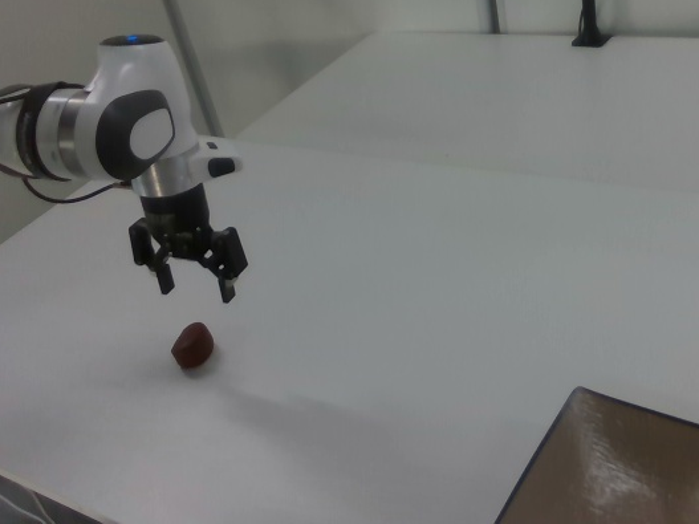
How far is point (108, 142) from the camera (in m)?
0.814
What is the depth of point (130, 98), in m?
0.840
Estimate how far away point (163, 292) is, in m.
1.068
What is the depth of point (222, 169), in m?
0.976
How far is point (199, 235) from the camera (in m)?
0.998
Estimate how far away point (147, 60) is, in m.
0.875
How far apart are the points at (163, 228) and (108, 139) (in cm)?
18.7
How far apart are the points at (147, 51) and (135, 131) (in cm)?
10.2
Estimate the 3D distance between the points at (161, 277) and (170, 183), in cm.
17.4
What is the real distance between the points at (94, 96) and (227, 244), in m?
0.249
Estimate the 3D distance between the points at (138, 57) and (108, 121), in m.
0.093
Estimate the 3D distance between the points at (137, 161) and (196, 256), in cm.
20.0
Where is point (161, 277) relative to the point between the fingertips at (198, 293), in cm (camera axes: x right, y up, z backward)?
-4.6, 2.2, 0.8
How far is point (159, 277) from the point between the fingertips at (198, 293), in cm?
5.4
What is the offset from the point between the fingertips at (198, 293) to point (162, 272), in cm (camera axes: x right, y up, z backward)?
-4.5, 2.9, 0.6
